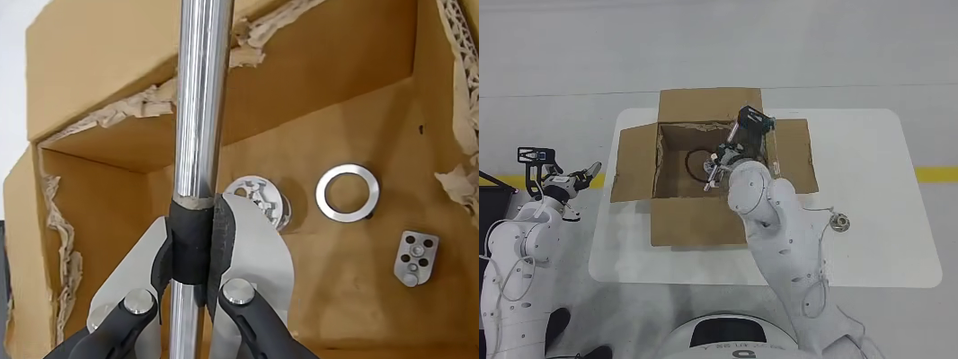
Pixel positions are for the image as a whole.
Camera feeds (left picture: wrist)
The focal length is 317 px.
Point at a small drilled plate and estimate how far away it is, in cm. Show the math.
Pixel: (415, 258)
Opposite edges: (408, 286), (422, 232)
Span in pixels = sqrt((422 - 408)**2 + (286 - 232)**2) = 56 px
Actual span ~ 4.4 cm
Depth = focal length * actual span / span in pixels = 317 * 4.4 / 56 = 24.9 cm
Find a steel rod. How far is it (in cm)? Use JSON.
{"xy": [208, 41], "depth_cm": 9.6}
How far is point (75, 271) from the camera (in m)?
0.287
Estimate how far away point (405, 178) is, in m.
0.258
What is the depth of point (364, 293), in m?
0.271
